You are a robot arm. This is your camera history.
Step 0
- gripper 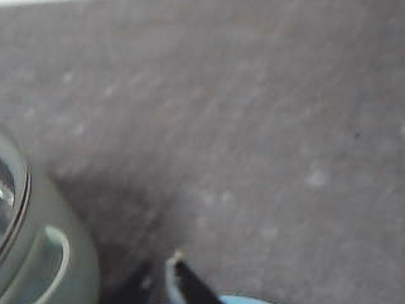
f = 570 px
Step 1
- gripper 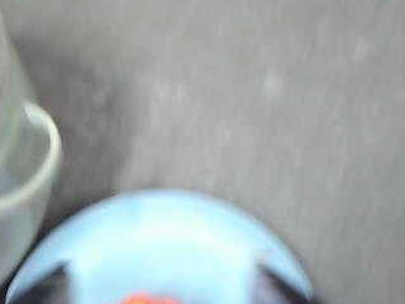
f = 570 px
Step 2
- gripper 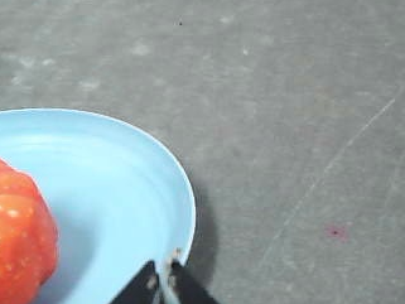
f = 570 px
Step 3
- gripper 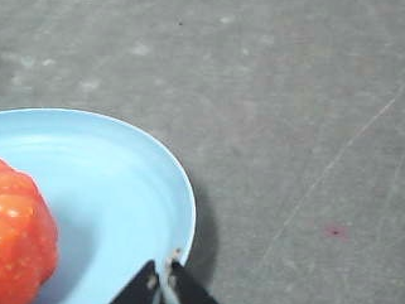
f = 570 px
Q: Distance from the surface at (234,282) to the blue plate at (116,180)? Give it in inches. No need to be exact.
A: approximately 4 in
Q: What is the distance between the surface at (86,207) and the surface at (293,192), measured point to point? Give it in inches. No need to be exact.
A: approximately 4 in
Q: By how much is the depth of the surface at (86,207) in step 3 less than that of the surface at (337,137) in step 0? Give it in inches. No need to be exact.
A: 8 in
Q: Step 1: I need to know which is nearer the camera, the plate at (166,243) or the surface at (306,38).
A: the plate at (166,243)
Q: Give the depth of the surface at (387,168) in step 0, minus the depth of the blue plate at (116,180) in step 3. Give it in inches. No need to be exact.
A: 5 in
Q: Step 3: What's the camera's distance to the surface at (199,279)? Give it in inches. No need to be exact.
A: approximately 11 in
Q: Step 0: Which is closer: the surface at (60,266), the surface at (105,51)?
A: the surface at (60,266)
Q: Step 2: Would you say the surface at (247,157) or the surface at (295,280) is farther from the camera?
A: the surface at (247,157)
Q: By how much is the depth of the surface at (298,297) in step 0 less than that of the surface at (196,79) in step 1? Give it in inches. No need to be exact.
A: 3 in
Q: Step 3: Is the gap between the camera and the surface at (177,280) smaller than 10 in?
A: yes
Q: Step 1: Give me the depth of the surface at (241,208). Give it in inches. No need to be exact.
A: approximately 16 in
